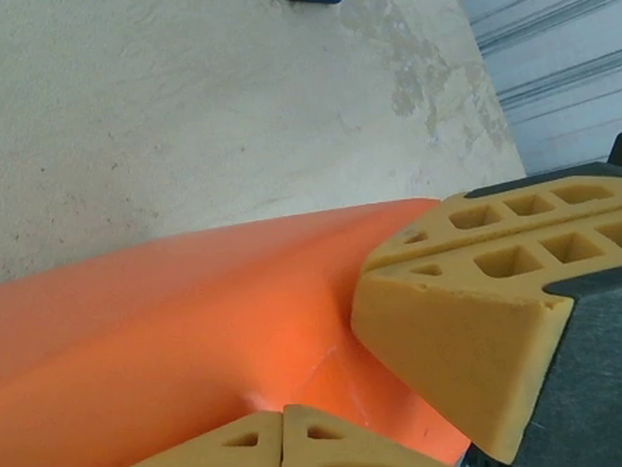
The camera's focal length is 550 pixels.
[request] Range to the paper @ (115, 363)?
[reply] About 79 mm
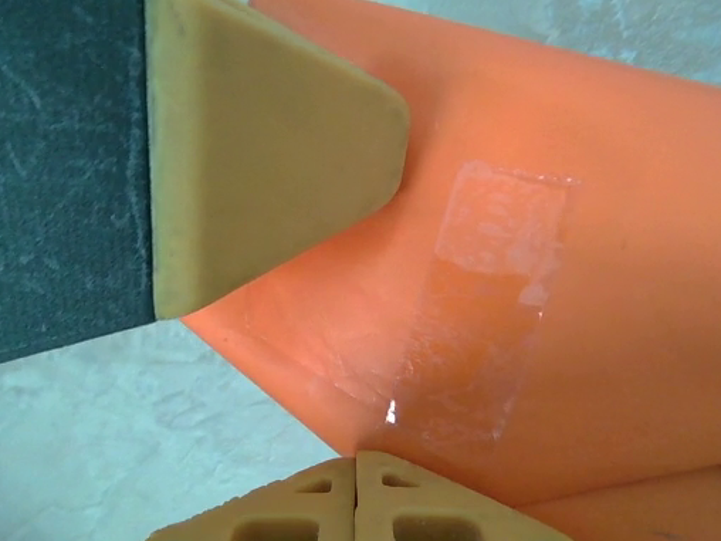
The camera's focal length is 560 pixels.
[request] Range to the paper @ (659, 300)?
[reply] About 72 mm
